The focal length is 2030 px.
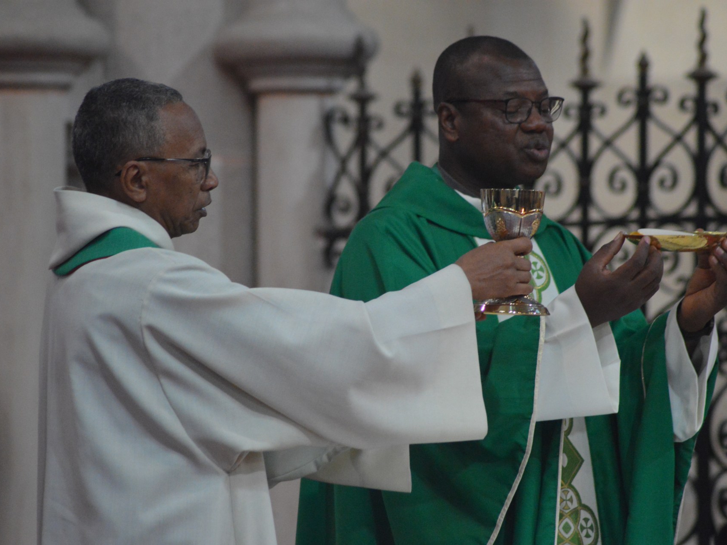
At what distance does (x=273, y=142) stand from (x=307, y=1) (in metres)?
0.65

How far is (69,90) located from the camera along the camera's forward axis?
30.1 ft

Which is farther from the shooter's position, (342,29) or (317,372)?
(342,29)

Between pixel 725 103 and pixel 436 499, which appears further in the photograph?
pixel 725 103

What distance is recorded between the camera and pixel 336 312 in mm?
4203

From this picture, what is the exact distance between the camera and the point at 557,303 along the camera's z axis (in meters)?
5.07

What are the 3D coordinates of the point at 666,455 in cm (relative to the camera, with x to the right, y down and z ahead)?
(80, 48, 534)

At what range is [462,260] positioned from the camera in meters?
4.55

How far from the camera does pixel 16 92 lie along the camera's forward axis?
9.06 meters

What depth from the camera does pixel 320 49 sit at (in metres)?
8.94

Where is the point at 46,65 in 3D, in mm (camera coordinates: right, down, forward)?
(-1405, -916, 8982)

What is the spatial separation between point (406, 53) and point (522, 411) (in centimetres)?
1010

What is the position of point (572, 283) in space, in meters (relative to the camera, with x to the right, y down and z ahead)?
(0.61, 0.03, 5.92)

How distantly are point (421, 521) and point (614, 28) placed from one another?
40.6ft

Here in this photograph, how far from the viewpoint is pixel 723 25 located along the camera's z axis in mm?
16364

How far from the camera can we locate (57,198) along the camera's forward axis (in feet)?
15.0

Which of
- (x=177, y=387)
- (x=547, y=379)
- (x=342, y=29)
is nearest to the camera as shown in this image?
(x=177, y=387)

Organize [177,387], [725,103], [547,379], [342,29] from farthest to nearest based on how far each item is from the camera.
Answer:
[725,103]
[342,29]
[547,379]
[177,387]

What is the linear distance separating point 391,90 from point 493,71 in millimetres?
9026

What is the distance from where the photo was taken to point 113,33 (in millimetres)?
9333

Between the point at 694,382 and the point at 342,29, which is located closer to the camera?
the point at 694,382

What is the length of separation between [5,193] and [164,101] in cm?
471

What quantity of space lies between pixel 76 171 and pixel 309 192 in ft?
3.55
